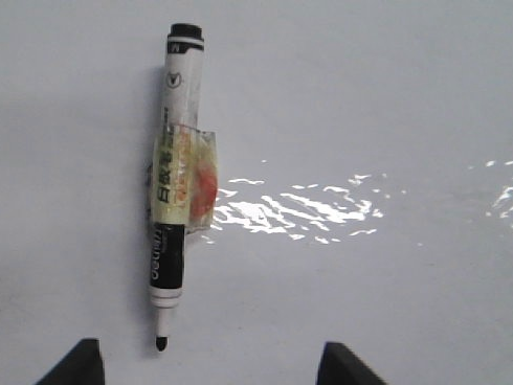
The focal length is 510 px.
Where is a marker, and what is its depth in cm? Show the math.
Pixel: (183, 41)
Edge pixels: (157, 347), (185, 24)
Size in pixels = √((185 - 157)² + (347 - 24)²) = 324 px
Actual size ≈ 13.4 cm
Distance from the camera = focal length × actual size / size in pixels = 510 × 13.4 / 324 = 21.1 cm
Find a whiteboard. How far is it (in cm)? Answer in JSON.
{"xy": [379, 126], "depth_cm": 24.1}
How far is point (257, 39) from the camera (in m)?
0.234
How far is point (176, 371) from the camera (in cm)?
24.5
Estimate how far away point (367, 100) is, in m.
0.239
